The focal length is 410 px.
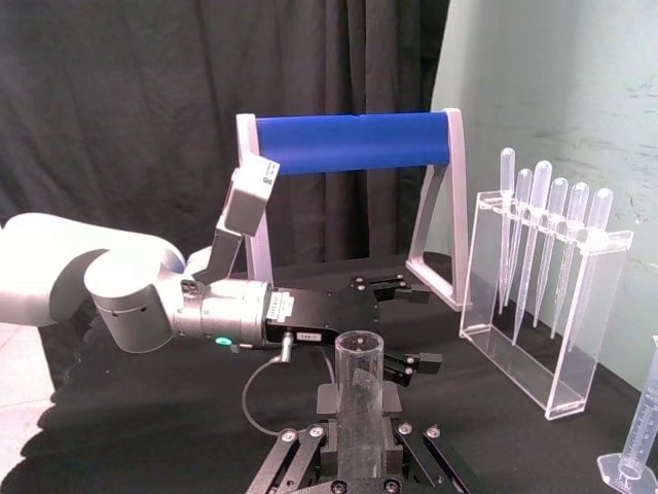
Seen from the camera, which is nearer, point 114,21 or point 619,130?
point 619,130

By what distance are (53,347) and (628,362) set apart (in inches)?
62.49

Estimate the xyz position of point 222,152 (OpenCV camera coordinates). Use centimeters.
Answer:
(-32.5, -29.7, 119.1)

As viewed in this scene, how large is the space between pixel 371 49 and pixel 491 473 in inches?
29.55

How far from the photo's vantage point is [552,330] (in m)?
0.490

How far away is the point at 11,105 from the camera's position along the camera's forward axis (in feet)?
3.621

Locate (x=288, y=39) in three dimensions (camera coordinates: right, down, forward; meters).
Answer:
(-0.114, -0.545, 1.026)

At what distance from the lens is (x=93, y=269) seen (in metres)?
0.332

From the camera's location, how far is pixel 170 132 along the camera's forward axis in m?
1.162

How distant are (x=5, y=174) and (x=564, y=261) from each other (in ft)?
4.651

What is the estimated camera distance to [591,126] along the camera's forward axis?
757mm

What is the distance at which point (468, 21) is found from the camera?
3.592ft

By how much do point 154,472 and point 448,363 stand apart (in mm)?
324

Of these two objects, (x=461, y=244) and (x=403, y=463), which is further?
(x=461, y=244)

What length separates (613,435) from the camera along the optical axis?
373 millimetres

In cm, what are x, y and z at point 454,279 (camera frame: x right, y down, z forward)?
(17.7, 3.8, 58.8)

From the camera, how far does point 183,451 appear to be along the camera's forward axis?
36.8 cm

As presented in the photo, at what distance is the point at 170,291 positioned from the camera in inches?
13.40

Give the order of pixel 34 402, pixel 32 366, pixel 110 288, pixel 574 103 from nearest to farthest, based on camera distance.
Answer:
pixel 110 288
pixel 574 103
pixel 34 402
pixel 32 366

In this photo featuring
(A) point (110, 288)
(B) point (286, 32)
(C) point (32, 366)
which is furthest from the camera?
(C) point (32, 366)

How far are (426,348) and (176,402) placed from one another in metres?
0.296

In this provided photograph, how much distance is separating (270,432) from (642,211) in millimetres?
697

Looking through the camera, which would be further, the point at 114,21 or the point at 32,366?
the point at 32,366
